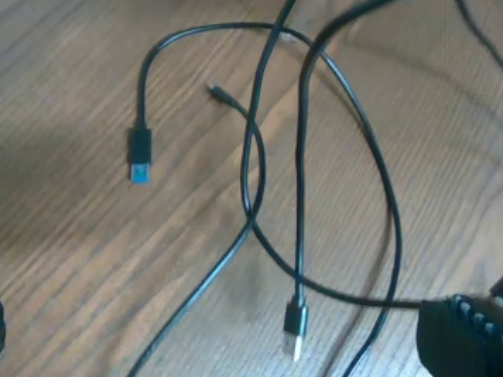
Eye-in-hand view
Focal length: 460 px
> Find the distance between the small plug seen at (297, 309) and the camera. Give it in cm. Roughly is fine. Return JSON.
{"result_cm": 32}
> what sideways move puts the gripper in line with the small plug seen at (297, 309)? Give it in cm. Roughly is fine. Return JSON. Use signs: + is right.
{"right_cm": 6}
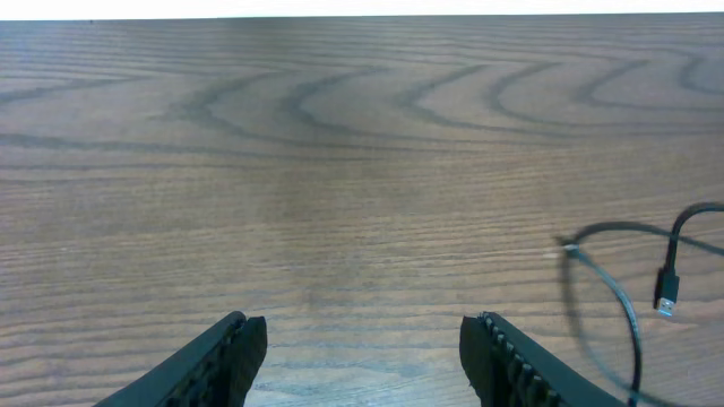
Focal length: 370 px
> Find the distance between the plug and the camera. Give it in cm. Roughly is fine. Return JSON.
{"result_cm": 35}
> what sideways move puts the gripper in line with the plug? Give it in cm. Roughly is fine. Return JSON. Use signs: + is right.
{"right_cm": 29}
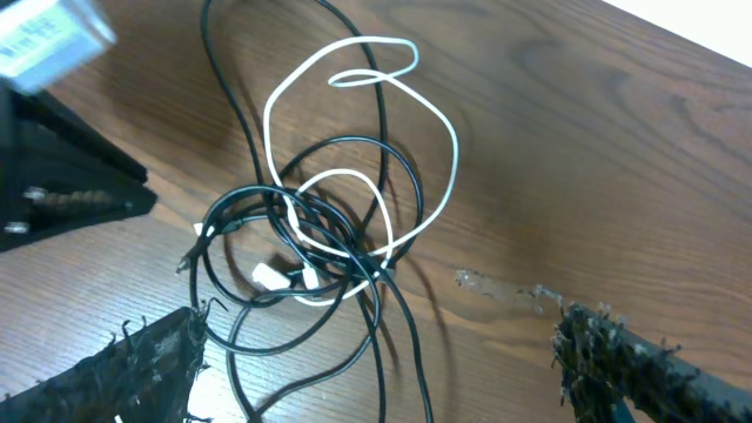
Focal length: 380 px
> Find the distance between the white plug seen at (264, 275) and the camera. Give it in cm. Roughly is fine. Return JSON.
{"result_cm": 30}
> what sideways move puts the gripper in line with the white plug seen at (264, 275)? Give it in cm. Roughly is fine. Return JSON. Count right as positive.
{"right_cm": -8}
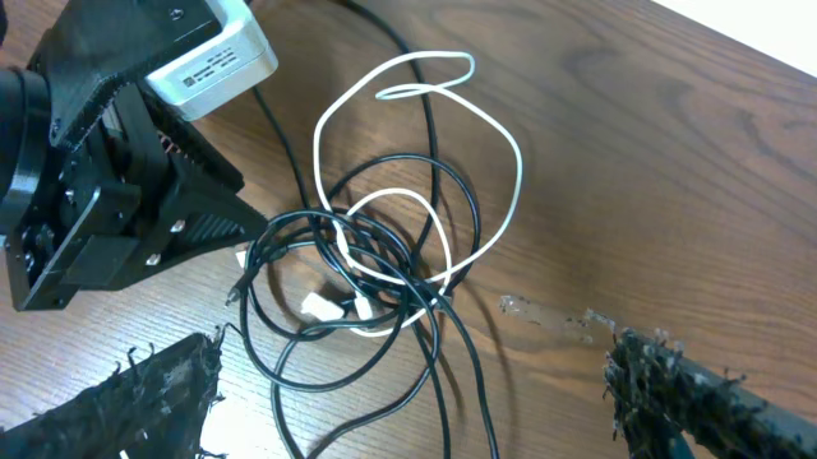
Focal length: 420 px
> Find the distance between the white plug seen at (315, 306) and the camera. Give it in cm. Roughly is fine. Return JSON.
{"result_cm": 31}
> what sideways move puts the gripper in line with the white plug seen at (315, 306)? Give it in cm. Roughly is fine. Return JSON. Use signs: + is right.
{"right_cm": -7}
